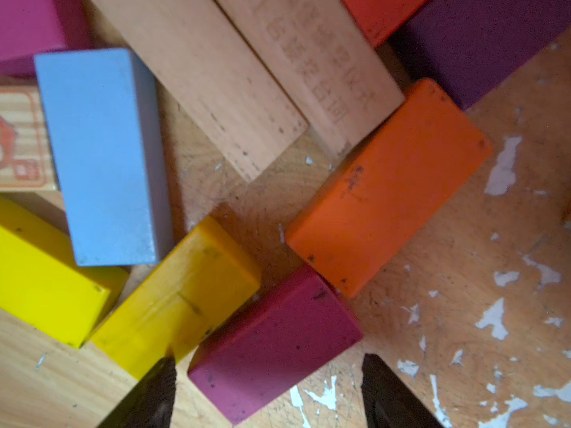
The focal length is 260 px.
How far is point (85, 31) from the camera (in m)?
0.082
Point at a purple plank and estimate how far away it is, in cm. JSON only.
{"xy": [473, 34], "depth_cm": 7.1}
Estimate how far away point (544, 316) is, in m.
0.104
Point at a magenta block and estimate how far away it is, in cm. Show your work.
Pixel: (300, 326)
Edge pixels: (206, 396), (340, 296)
Span in pixels = √((340 − 206)² + (396 − 296)²) = 167 px
True span ≈ 6.1 cm
Depth = focal length × true span ÷ span in pixels = 260 × 6.1 ÷ 167 = 9.5 cm
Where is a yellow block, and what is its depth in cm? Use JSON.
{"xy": [0, 251], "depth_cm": 8.8}
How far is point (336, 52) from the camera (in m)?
0.073
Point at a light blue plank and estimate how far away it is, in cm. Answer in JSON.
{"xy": [99, 84], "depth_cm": 7.5}
